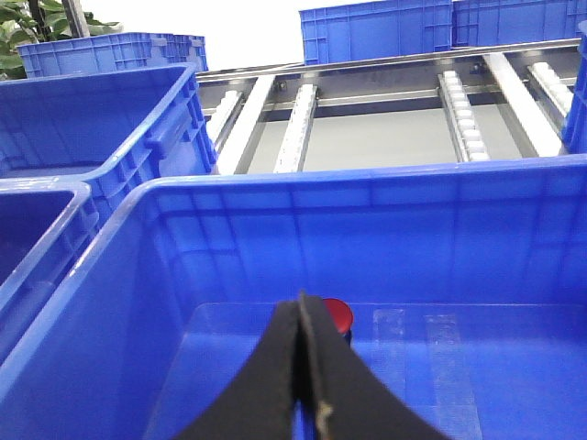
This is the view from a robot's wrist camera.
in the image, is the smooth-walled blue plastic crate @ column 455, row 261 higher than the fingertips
Yes.
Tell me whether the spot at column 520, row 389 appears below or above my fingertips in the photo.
In the photo, the spot at column 520, row 389 is below the fingertips.
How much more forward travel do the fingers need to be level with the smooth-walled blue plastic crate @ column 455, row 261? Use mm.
Around 265 mm forward.
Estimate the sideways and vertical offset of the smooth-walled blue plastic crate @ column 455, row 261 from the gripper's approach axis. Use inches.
The gripper should go 5.8 in right and 4.6 in down.
